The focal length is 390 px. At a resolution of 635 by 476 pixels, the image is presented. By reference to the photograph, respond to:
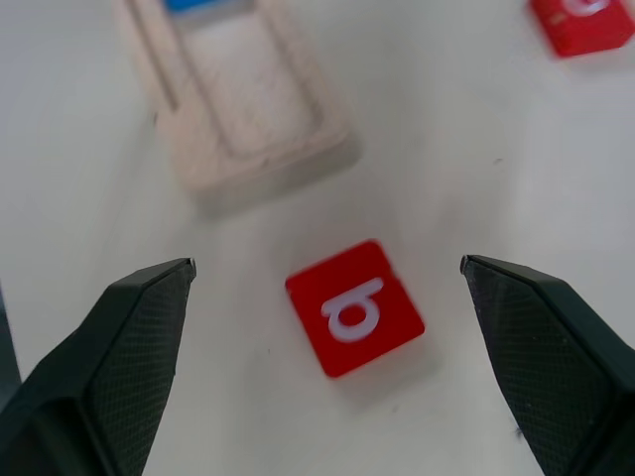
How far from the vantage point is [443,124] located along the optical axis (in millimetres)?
149

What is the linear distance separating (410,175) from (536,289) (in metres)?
0.078

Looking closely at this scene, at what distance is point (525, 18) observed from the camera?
0.164 metres

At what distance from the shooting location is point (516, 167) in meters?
0.146

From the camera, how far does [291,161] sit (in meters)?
0.141

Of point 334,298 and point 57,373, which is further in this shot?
point 334,298

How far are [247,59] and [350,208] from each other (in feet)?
0.229

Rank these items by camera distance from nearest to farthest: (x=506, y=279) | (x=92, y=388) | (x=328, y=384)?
(x=92, y=388)
(x=506, y=279)
(x=328, y=384)

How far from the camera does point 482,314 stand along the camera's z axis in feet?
0.311

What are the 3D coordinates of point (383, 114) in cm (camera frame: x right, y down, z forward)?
(2.8, -4.7, 14.9)

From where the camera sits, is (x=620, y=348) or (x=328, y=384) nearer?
(x=620, y=348)

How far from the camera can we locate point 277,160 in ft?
0.453

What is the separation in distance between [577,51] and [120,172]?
185mm

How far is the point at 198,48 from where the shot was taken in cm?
15.0

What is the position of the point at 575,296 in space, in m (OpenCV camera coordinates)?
(0.048, 0.011, 0.071)

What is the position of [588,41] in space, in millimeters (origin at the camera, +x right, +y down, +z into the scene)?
(109, -77, 151)

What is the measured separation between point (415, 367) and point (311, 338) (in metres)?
0.035

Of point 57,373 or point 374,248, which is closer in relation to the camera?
point 57,373

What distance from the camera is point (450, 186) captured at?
0.142 metres

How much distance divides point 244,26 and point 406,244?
105 millimetres

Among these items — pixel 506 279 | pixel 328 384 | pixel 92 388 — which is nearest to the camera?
pixel 92 388

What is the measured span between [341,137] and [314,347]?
0.074m

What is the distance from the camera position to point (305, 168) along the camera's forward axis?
143 millimetres
